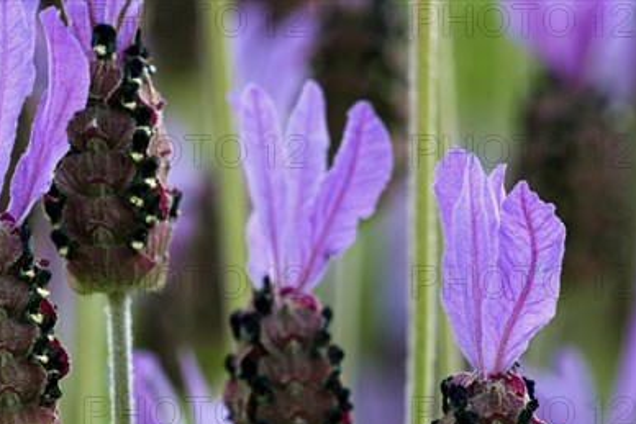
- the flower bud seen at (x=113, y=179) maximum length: 1 inch.
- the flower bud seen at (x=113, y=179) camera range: 10 inches.
